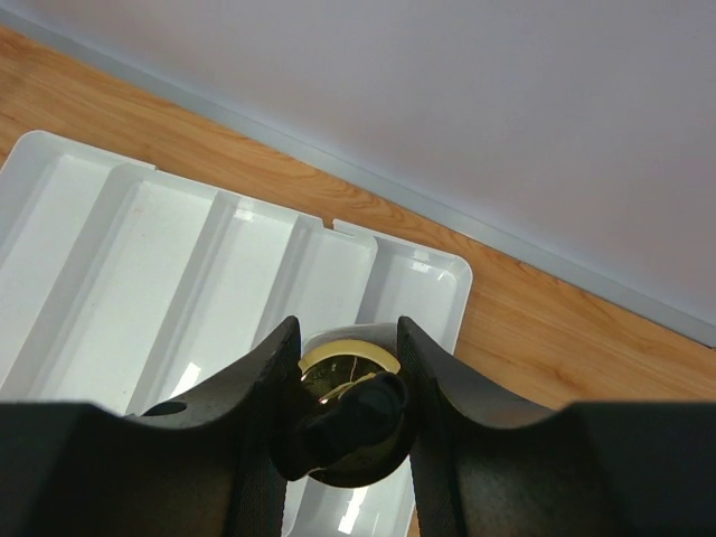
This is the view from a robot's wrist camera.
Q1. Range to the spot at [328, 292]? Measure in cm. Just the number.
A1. 41.7

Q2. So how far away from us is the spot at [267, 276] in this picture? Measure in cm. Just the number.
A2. 41.9

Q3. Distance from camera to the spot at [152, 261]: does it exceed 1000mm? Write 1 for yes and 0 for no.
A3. 0

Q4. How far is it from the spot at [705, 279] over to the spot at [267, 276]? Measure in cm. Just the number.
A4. 39.3

